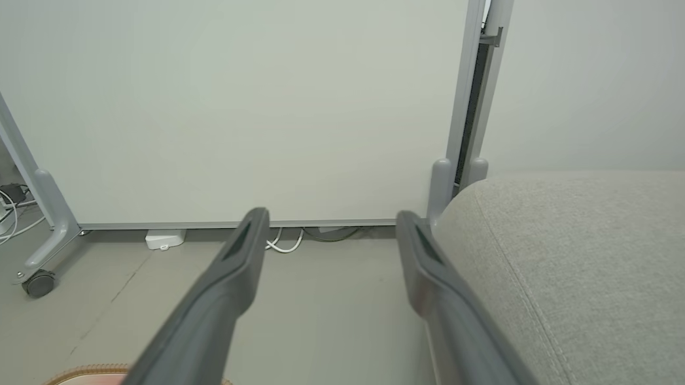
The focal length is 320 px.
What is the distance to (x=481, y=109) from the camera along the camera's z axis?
657mm

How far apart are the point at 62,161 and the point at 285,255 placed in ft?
1.892

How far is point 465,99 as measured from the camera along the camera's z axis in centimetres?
64.7

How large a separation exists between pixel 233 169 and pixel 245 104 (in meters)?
0.158

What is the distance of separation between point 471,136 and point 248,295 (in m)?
0.695

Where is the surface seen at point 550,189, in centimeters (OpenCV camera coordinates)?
(24.5, -0.4, 37.9)

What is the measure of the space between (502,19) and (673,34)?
0.322 m

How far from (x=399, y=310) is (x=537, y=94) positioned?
0.515m

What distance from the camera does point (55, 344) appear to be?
1.954 ft

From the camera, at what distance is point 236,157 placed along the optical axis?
71.7 cm

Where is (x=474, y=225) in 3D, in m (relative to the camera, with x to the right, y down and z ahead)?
(0.154, 0.039, 0.376)

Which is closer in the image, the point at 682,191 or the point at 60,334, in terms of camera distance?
the point at 682,191

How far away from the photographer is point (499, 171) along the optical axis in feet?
2.401

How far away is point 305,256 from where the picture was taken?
0.806m

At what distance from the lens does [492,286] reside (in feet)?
0.988

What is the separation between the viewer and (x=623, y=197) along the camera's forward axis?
1.129 ft

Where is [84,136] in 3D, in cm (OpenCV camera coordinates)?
(-57.9, -12.7, 69.1)

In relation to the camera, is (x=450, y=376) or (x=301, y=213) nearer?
(x=450, y=376)

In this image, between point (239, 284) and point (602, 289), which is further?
point (602, 289)

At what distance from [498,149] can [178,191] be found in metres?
0.747

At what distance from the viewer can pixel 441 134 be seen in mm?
687

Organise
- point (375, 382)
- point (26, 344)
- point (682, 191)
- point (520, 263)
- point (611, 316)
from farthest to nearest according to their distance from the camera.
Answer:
point (26, 344) → point (375, 382) → point (682, 191) → point (520, 263) → point (611, 316)

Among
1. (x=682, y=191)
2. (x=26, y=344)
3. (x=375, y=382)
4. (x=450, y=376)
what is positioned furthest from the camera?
(x=26, y=344)
